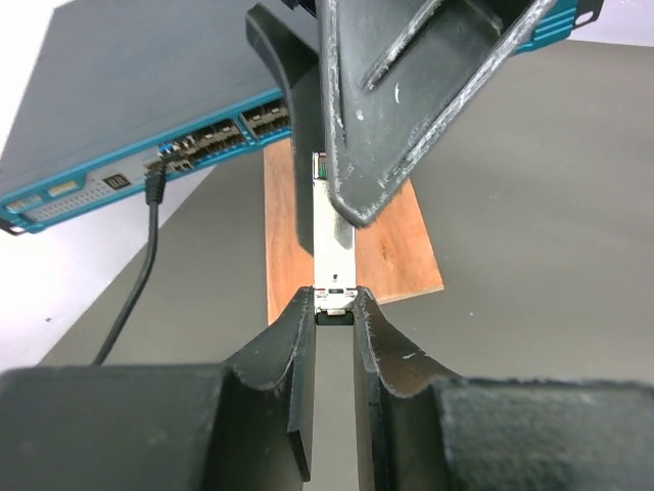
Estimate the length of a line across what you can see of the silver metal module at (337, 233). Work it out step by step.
Actual span ≈ 1.4 cm
Opposite edges: (314, 234), (354, 233)
Apparent span = √((354 - 314)² + (234 - 233)²) = 40 px
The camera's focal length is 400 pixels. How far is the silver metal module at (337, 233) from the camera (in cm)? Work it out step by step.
Distance from the camera = focal length × actual span / apparent span = 400 × 1.4 / 40 = 14.0 cm
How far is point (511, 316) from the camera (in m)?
0.44
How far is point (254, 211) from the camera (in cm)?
63.1
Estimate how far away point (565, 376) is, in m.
0.40
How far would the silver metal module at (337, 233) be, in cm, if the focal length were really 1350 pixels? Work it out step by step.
Distance from the camera = focal length × actual span / apparent span = 1350 × 1.4 / 40 = 47.2 cm
